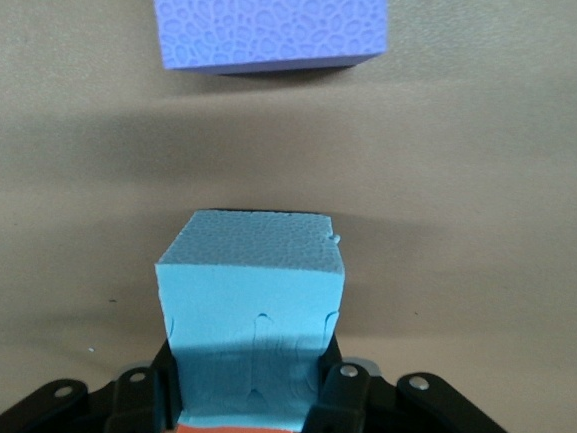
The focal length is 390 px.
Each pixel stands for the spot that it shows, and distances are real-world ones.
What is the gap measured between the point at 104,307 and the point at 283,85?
0.139 metres

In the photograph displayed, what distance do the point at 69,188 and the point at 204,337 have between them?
0.099m

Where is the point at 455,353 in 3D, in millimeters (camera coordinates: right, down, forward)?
(82, 68, 192)

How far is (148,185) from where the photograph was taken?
0.171 m

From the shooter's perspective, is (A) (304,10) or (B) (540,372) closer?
(A) (304,10)

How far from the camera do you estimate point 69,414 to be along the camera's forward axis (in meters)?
0.104

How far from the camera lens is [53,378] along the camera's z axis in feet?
0.682

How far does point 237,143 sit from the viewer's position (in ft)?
0.537

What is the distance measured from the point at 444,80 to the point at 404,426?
0.408ft

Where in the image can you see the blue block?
(251, 313)

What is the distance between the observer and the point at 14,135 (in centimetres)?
16.6

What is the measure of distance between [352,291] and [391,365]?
0.153ft

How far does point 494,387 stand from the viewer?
0.198 m

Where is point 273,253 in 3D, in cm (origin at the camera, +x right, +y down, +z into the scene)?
(-0.5, 1.3, 13.6)

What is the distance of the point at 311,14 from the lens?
9.4 cm

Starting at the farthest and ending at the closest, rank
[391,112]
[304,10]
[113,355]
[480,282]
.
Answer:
[113,355] > [480,282] > [391,112] > [304,10]

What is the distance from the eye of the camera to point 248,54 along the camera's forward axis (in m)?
0.097

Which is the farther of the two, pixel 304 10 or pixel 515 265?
pixel 515 265
